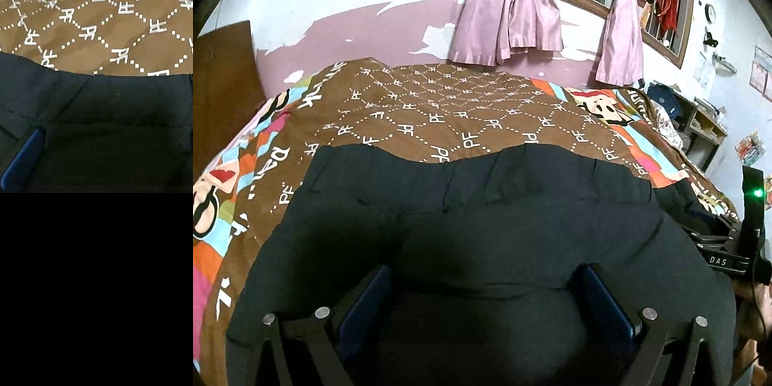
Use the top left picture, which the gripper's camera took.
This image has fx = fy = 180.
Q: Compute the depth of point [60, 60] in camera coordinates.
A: 23.7 centimeters
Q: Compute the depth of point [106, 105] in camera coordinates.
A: 14.6 centimeters
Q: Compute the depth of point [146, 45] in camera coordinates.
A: 21.4 centimeters
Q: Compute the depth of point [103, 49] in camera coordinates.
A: 23.3 centimeters
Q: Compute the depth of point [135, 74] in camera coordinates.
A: 19.5 centimeters
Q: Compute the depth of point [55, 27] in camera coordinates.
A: 28.3 centimeters
